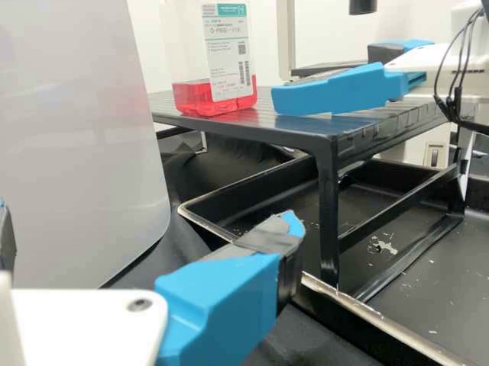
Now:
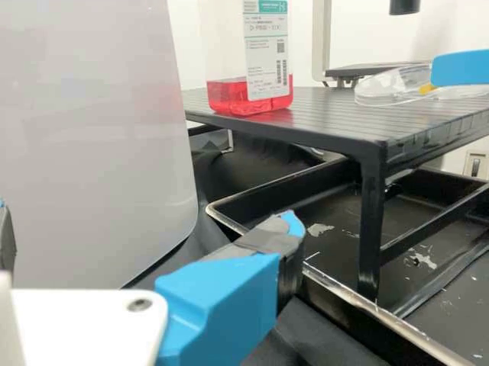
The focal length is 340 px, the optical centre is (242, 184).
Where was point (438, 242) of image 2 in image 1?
[399, 229]
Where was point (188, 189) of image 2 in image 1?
[159, 190]
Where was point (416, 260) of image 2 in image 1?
[378, 247]
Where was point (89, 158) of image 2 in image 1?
[54, 164]
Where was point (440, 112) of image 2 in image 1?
[390, 107]
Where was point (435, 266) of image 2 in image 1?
[395, 252]
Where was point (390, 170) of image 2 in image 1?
[342, 162]
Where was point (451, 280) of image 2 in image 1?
[410, 264]
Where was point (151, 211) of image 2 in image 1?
[122, 214]
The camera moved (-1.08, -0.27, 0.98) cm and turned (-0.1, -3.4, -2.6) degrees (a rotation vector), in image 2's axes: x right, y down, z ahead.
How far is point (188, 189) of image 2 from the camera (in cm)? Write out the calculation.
Match in image 1: (159, 190)
Lens distortion: small
Corrected for the turn = (159, 190) rotated by (0.1, 3.4, 2.6) degrees = (180, 186)
Disparity in x = 180 − 188 = -8 px, too small to triangulate
Depth by eye ≈ 39.3 cm
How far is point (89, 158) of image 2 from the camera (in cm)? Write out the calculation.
Match in image 1: (54, 164)
Lens distortion: small
Corrected for the turn = (54, 164) rotated by (0.1, 3.4, 2.6) degrees = (81, 156)
Disparity in x = 81 − 89 = -8 px, too small to triangulate
Depth by eye ≈ 28.6 cm
